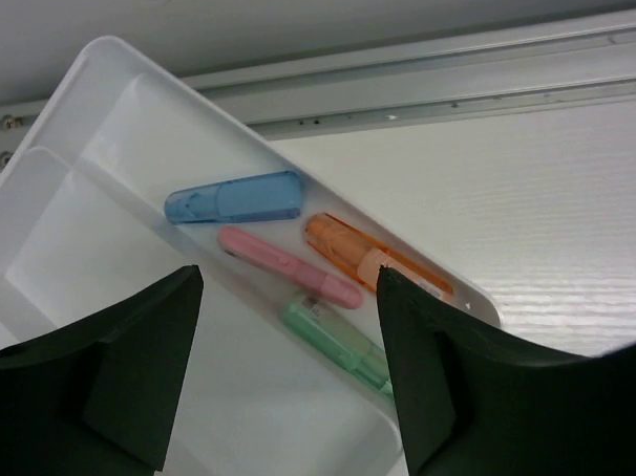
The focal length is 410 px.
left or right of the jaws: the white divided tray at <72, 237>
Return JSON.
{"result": "left"}
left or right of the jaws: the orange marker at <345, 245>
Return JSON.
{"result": "right"}
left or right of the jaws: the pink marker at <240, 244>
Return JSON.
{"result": "left"}
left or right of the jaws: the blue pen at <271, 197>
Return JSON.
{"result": "left"}
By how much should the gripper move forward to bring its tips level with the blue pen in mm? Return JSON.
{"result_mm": 77}
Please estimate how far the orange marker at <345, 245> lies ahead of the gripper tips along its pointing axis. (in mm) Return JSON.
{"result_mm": 52}
